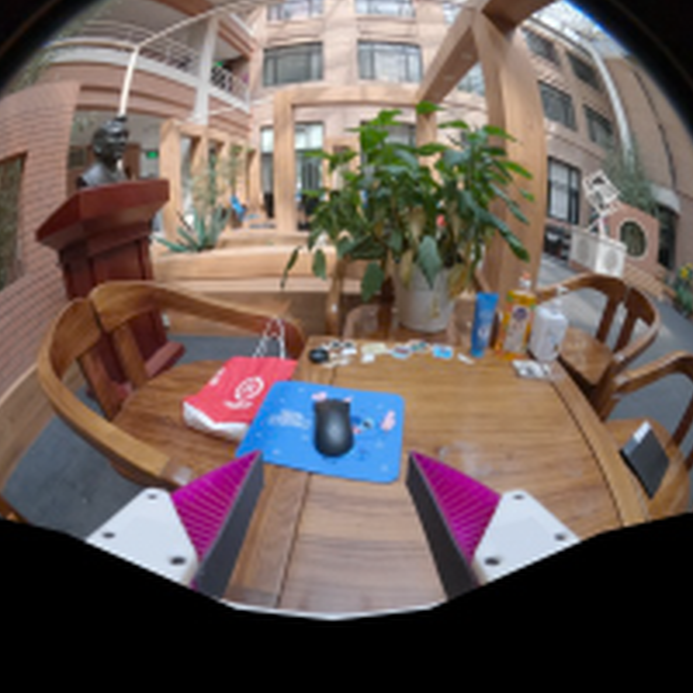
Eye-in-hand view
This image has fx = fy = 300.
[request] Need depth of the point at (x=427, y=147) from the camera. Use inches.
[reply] 37.3 inches
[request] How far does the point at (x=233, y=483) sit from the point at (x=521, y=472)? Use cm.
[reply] 44.4 centimetres
